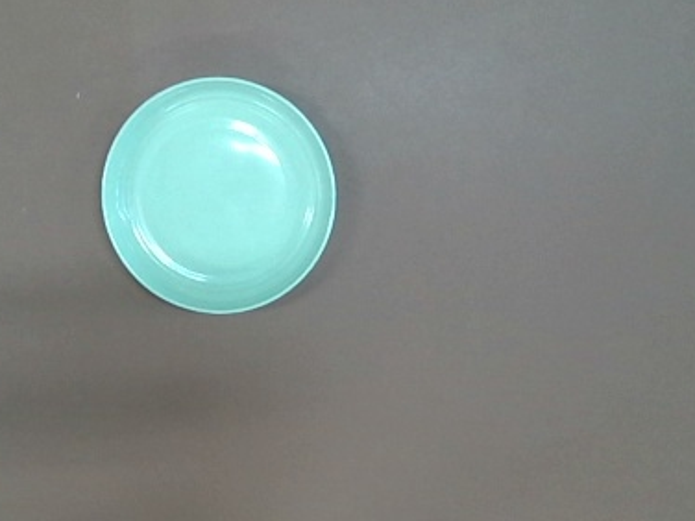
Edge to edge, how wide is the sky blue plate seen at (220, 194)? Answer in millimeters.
198 mm

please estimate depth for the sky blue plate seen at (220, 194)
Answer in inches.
24.6 in

